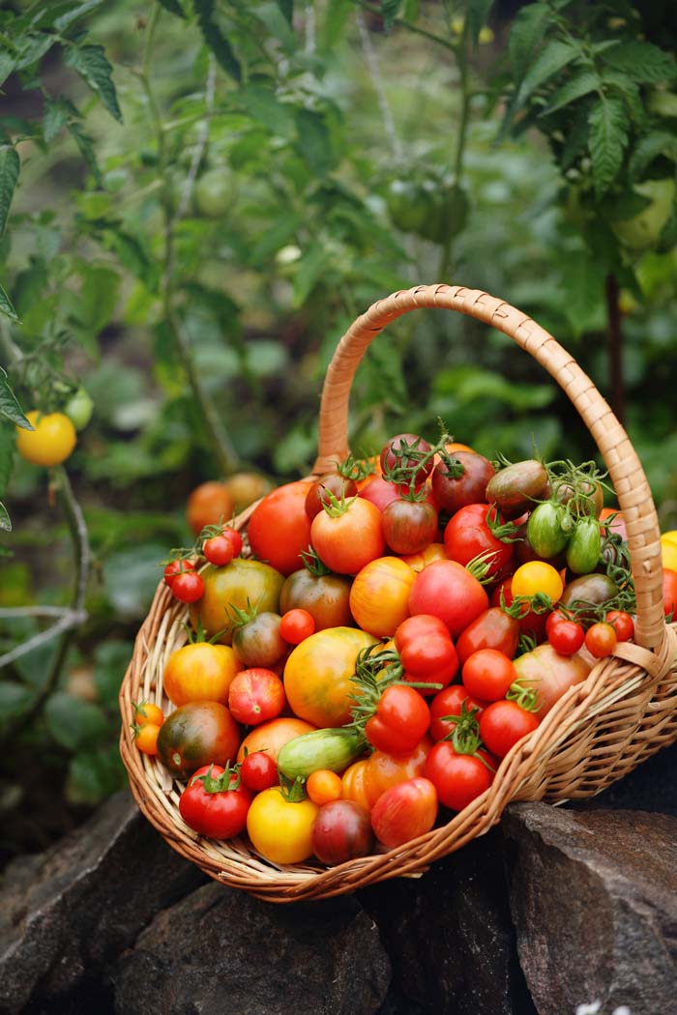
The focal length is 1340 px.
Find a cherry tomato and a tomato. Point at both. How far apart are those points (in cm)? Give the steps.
Cherry tomato: at (397, 719), depth ~ 92.2 cm
Tomato: at (324, 675), depth ~ 99.5 cm
Gap in the image plane ~ 5.6 cm
Depth gap = 99.5 - 92.2 = 7.3 cm
Total distance = sqrt(gap in the image plane**2 + depth gap**2) = sqrt(5.6**2 + 7.3**2) = 9.2 cm
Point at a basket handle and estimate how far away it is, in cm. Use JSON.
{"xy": [566, 379], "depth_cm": 93.6}
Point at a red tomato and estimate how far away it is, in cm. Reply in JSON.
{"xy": [281, 527], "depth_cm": 111.3}
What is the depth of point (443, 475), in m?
1.048
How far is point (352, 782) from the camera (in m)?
0.969
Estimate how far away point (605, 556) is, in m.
1.004
